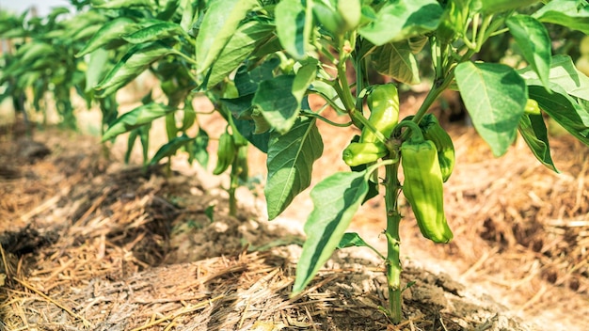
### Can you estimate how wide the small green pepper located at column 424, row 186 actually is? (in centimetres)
about 3.5 centimetres

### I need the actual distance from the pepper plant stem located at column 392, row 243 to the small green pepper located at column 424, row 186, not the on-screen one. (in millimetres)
about 78 millimetres

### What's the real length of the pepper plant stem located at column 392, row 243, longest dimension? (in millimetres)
about 150 millimetres

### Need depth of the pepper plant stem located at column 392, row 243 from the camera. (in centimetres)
about 68.2 centimetres

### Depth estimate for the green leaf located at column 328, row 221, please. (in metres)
about 0.576 metres

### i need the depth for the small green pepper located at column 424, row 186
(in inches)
about 24.8 inches

